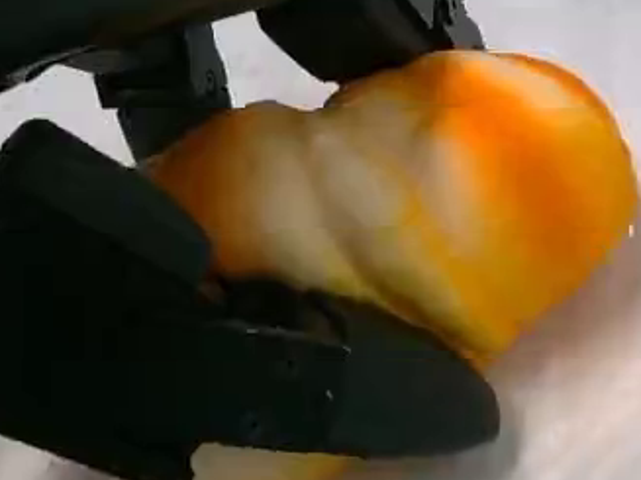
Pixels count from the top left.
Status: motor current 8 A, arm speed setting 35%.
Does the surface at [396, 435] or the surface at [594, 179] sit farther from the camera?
The surface at [594, 179]

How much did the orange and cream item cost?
I can't tell its price from the photo.

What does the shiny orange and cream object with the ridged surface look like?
It looks like a bread roll, possibly a toy one.

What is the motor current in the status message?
8 A

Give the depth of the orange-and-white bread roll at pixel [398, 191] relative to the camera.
Around 11.4 centimetres

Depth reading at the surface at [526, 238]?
Around 12.0 centimetres

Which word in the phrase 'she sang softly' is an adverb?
Softly

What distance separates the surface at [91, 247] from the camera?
Around 8.5 centimetres

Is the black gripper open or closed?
It is closed around an object.

